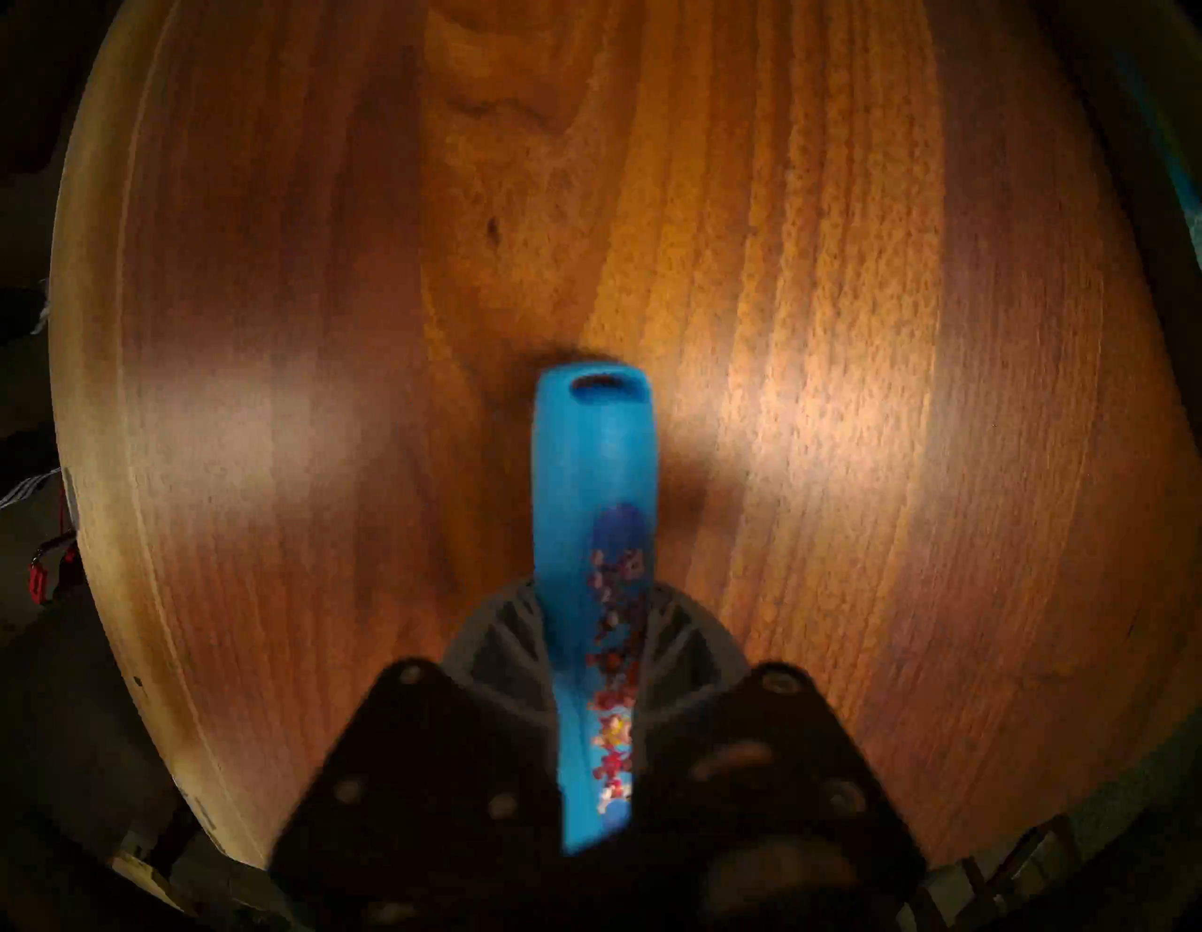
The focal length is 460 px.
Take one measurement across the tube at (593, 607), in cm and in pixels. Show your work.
Real span ~ 2.3 cm
Opposite edges: (540, 607), (646, 607)
Apparent span = 646 - 540 = 106 px
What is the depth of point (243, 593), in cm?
12.2
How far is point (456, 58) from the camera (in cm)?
8.9
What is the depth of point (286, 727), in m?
0.135
